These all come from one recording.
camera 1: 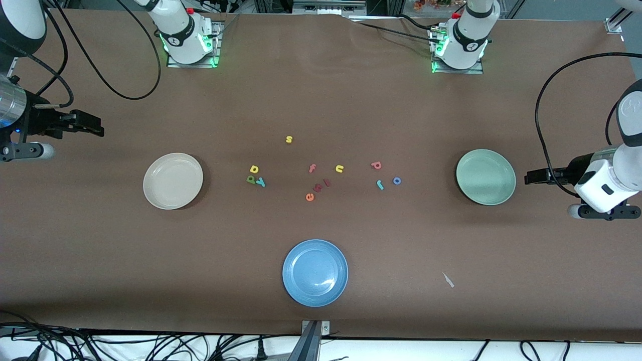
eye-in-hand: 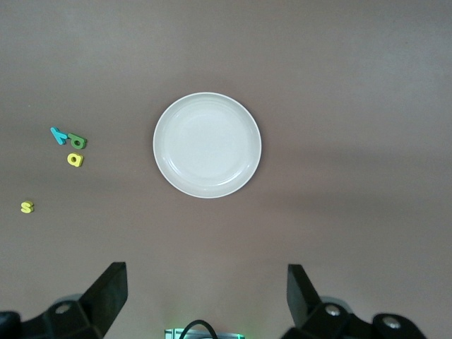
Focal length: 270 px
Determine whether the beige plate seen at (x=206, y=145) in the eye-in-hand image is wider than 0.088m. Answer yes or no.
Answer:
yes
